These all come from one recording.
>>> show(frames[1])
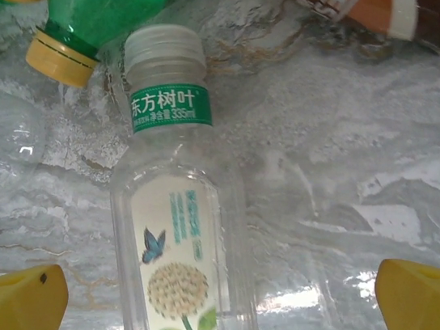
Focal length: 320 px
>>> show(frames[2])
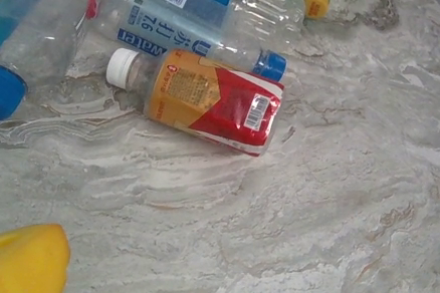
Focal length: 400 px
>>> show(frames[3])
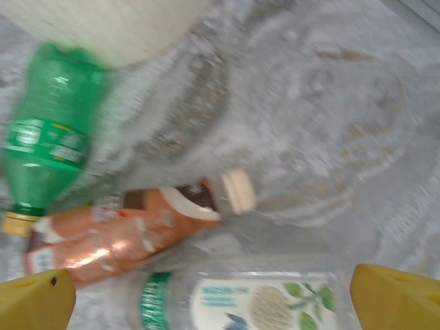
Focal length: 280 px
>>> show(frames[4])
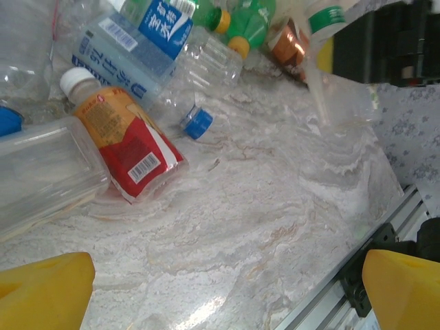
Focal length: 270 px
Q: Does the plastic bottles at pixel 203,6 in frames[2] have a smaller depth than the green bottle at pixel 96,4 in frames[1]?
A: Nope
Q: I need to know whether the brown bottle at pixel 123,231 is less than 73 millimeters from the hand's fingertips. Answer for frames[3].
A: Nope
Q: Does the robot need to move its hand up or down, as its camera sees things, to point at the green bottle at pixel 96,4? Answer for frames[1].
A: up
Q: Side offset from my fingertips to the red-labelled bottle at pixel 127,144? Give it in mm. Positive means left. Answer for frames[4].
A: 77
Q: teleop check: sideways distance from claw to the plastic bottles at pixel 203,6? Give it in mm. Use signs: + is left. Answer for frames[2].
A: 49
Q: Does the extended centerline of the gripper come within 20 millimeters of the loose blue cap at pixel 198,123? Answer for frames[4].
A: Nope
